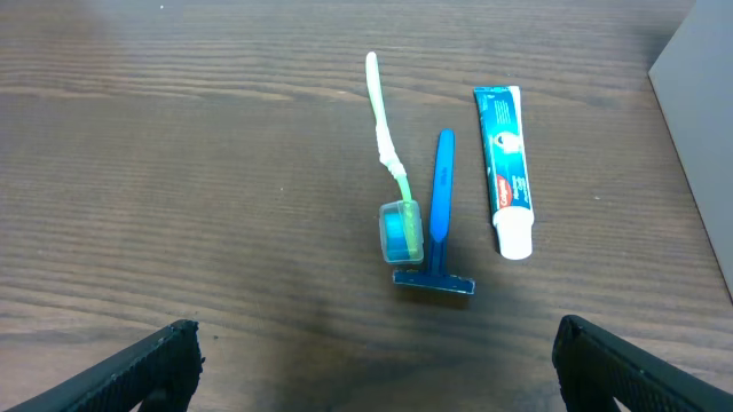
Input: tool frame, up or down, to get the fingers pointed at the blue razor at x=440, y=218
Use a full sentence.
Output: For pointing at the blue razor at x=440, y=218, the required vertical shift in the gripper frame is down.
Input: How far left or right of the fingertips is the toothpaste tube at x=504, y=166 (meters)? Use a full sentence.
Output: For the fingers to line up with the toothpaste tube at x=504, y=166, the hand should shift 0.081 meters right.
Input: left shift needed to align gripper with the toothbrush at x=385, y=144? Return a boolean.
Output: false
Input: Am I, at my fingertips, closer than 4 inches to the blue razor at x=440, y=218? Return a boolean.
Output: false
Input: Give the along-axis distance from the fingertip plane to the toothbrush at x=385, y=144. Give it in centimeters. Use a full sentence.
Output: Only counting the approach direction, the toothbrush at x=385, y=144 is forward of the fingertip plane by 17.9 centimeters.
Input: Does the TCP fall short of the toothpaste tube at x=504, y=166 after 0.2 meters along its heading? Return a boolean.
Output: false
